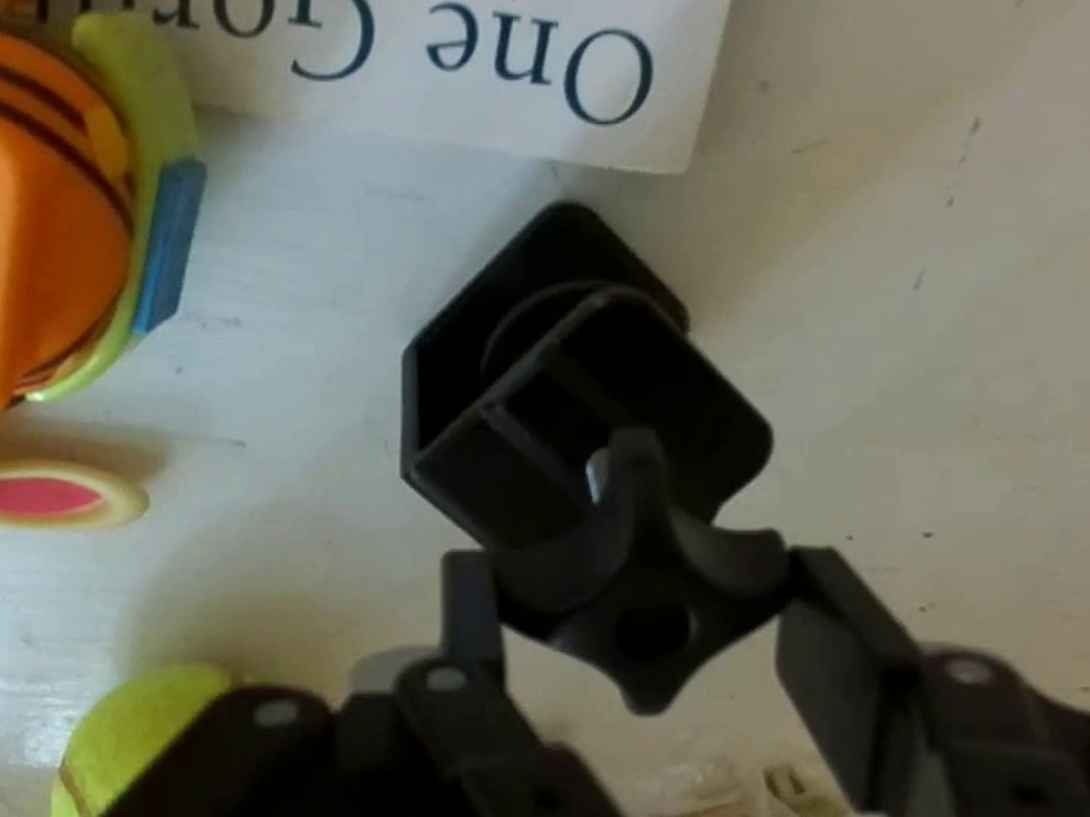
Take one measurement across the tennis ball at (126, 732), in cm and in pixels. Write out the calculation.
Actual span ≈ 4.6 cm
Endpoints: (50, 806), (198, 664)
Apparent span = √((198 - 50)² + (806 - 664)²) = 205 px
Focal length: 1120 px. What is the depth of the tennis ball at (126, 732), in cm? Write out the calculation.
Distance = focal length × actual span / apparent span = 1120 × 4.6 / 205 = 25.1 cm
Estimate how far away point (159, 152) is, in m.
0.19
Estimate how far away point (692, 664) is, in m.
0.15
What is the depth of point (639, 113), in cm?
22.3
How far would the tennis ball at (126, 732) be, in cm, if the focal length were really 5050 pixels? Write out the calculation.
Distance = focal length × actual span / apparent span = 5050 × 4.6 / 205 = 113.3 cm
